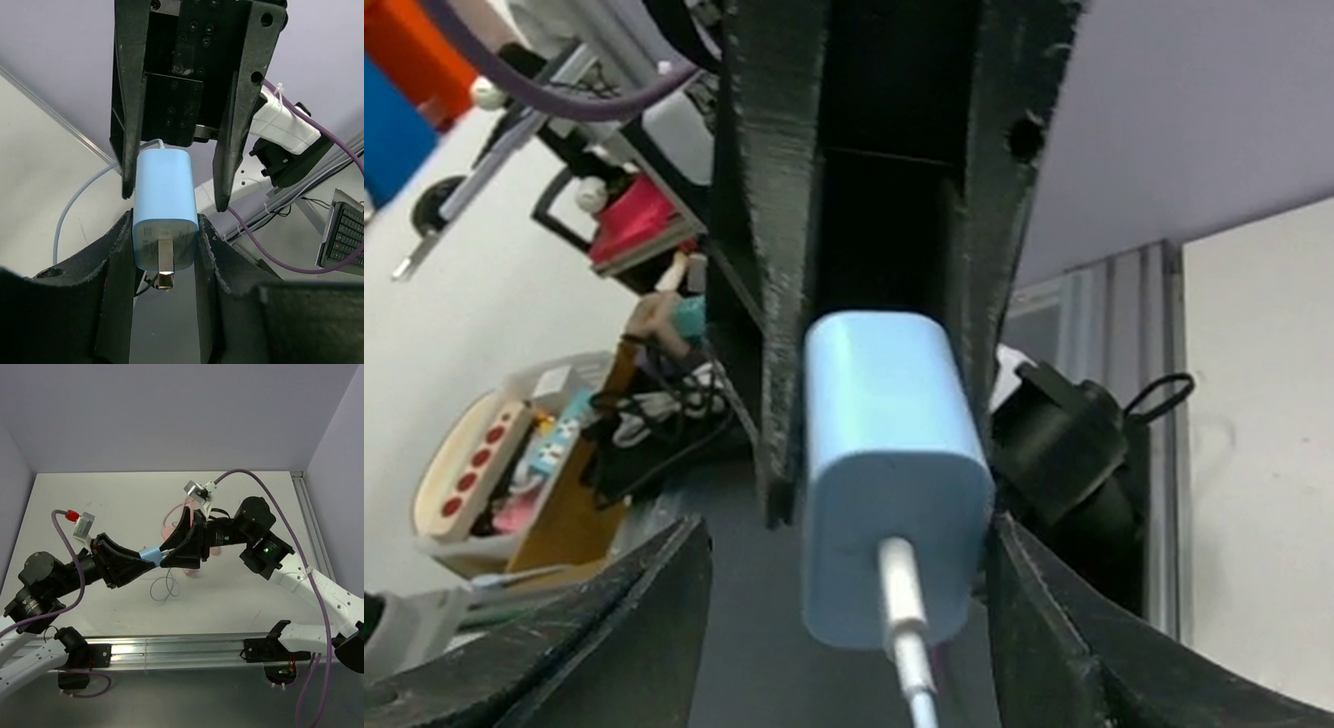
Between the spot at pixel 507,559 and the spot at pixel 412,182, the one closer to the camera is the spot at pixel 507,559.
Along the camera's viewing axis, the spot at pixel 509,461 is 1.4 m out.
The difference in camera distance, the spot at pixel 488,365 minus the spot at pixel 655,615, is 1.5 m.
The camera sees the spot at pixel 1280,83 at a depth of 0.6 m.
Seen from the camera, the spot at pixel 1292,179 lies at a depth of 0.7 m.
